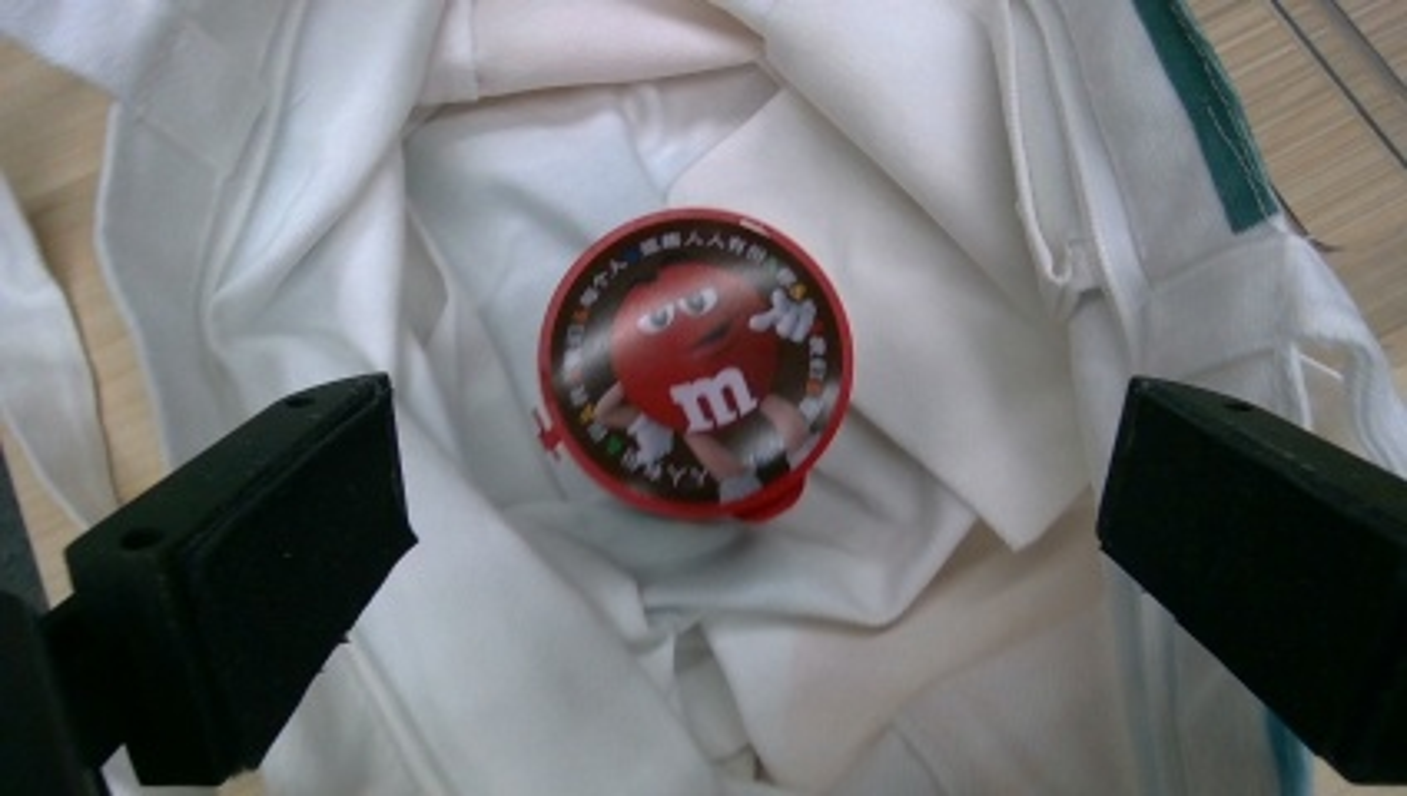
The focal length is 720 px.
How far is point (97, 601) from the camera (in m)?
0.056
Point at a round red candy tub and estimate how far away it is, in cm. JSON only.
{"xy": [695, 363], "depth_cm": 14.5}
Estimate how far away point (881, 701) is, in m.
0.185
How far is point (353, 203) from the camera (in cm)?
18.5
